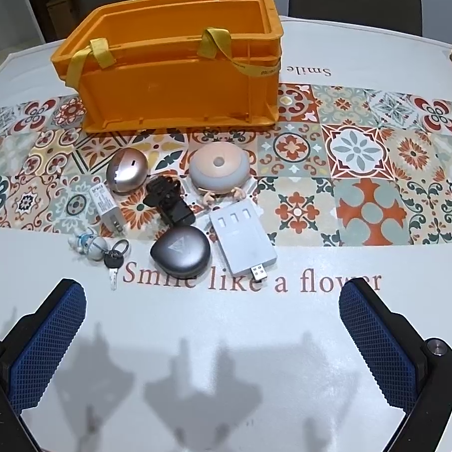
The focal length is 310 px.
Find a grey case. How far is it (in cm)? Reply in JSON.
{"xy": [181, 252], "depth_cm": 29.7}
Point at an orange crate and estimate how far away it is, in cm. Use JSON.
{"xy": [161, 79], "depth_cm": 36.0}
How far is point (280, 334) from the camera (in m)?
0.266
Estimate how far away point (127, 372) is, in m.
0.254
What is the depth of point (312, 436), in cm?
20.4
